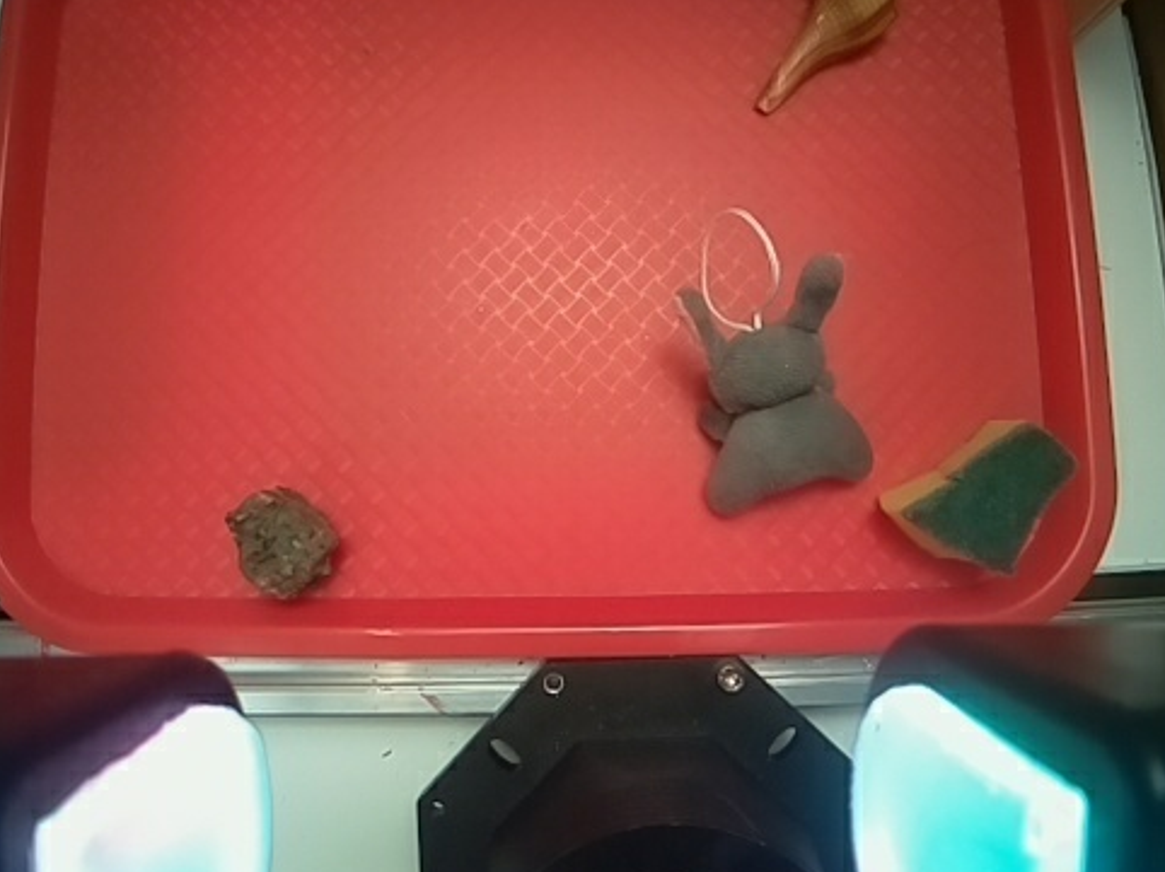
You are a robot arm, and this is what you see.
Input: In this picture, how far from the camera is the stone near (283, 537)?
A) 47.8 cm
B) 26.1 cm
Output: B
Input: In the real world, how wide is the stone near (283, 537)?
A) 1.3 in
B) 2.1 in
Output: A
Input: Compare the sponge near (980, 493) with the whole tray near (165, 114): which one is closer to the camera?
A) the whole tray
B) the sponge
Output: B
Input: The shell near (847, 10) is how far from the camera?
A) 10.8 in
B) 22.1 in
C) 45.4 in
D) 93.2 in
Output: A
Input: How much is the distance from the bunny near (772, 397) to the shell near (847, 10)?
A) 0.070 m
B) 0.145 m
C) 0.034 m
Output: B
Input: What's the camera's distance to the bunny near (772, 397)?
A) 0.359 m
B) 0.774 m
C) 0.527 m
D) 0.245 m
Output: D
